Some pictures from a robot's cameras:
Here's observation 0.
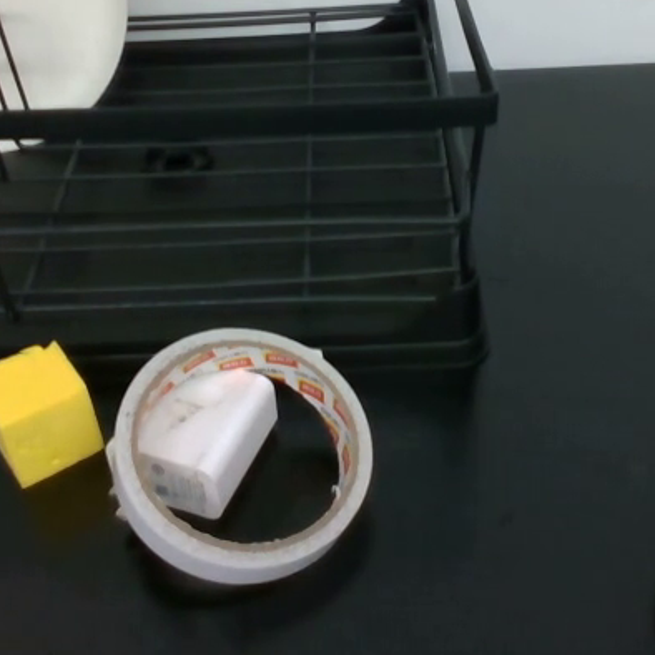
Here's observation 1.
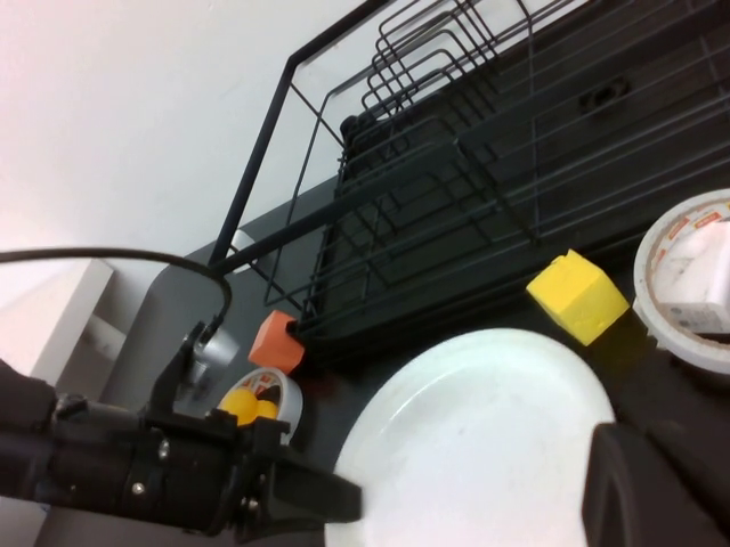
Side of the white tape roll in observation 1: right.
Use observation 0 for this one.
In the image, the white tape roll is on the left.
